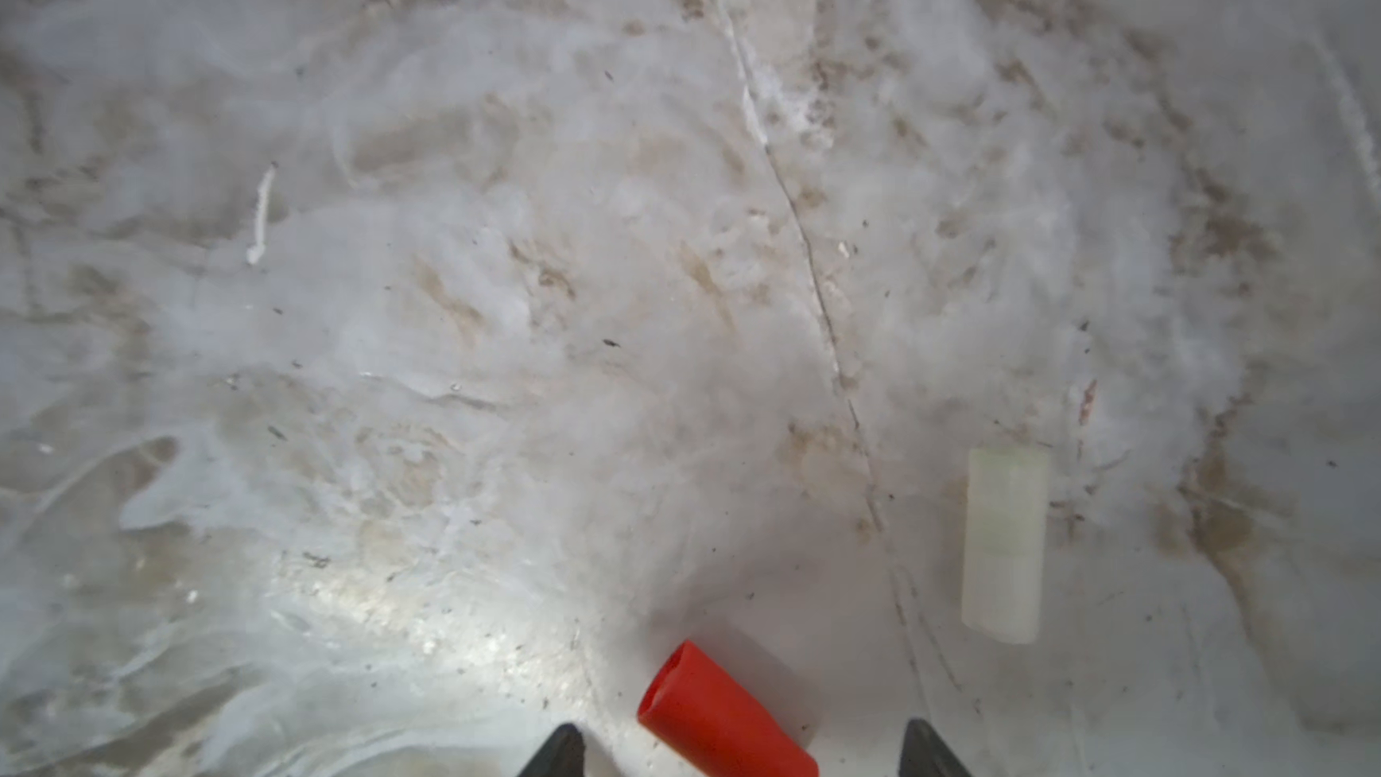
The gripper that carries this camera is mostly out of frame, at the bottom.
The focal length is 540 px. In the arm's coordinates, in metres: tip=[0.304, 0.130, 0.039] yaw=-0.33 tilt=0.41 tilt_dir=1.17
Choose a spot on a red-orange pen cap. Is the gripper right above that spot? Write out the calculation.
Red-orange pen cap: pixel (727, 737)
Where the gripper would land: (744, 700)
Error right in the image: about -0.003 m
Error up in the image: about -0.005 m
Image right, in the arm's axes = (cos(yaw), sin(yaw)) = (cos(-0.33), sin(-0.33)) = (0.946, -0.324)
Image up, in the arm's axes = (-sin(yaw), cos(yaw)) = (0.324, 0.946)
Move = error right * image right + error up * image up = -0.003 * (0.946, -0.324) + (-0.005) * (0.324, 0.946) = (-0.004, -0.004) m
New position = tip + move = (0.304, 0.130) + (-0.004, -0.004) = (0.300, 0.126) m
Length of the move = sqrt((-0.004)^2 + (-0.004)^2) = 0.006 m
Lined up (within 0.02 m)? 0.006 < 0.02, so yes
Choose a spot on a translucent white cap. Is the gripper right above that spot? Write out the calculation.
Translucent white cap: pixel (1003, 542)
Where the gripper would land: (744, 700)
Error right in the image: about 0.057 m
Error up in the image: about 0.030 m
Image right, in the arm's axes = (cos(yaw), sin(yaw)) = (cos(-0.33), sin(-0.33)) = (0.946, -0.324)
Image up, in the arm's axes = (-sin(yaw), cos(yaw)) = (0.324, 0.946)
Move = error right * image right + error up * image up = 0.057 * (0.946, -0.324) + 0.030 * (0.324, 0.946) = (0.064, 0.010) m
New position = tip + move = (0.304, 0.130) + (0.064, 0.010) = (0.368, 0.140) m
Length of the move = sqrt(0.064^2 + 0.010^2) = 0.065 m
Lined up (within 0.02 m)? 0.065 >= 0.02, so no
